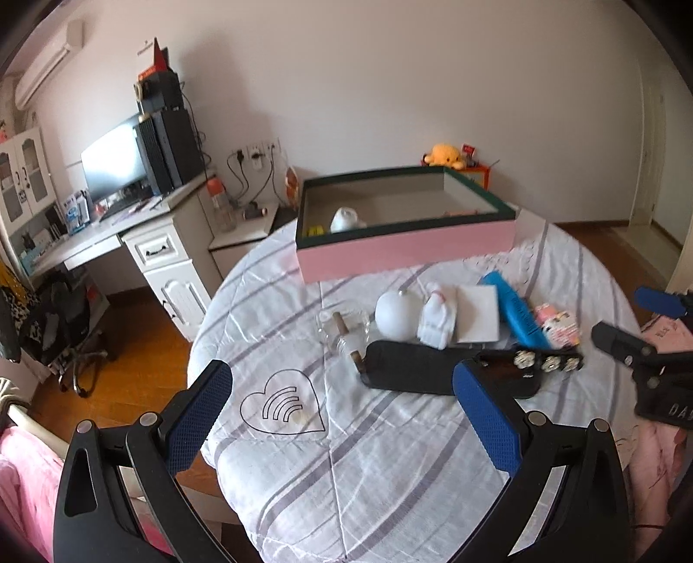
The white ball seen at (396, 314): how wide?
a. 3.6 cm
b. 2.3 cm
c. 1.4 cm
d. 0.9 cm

a

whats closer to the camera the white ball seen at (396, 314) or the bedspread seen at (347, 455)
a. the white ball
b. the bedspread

b

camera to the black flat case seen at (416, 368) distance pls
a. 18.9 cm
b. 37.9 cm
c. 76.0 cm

a

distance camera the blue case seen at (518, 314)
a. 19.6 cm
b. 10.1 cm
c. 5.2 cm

a

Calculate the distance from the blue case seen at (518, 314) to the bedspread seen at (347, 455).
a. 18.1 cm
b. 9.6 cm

a

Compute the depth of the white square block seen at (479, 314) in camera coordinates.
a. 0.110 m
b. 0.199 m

b

